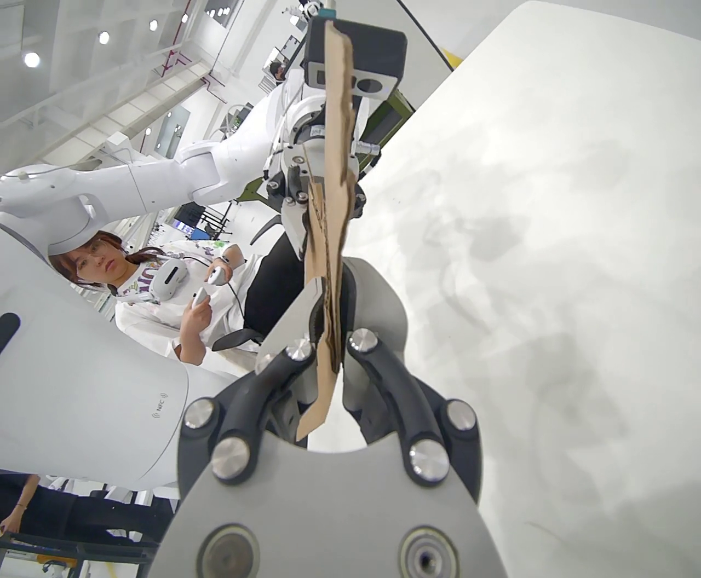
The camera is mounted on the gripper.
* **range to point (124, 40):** 4137 millimeters.
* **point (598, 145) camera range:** 222 millimeters.
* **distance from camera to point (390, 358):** 79 millimeters.
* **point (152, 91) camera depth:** 5033 millimeters.
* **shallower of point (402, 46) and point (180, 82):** Point (402, 46).
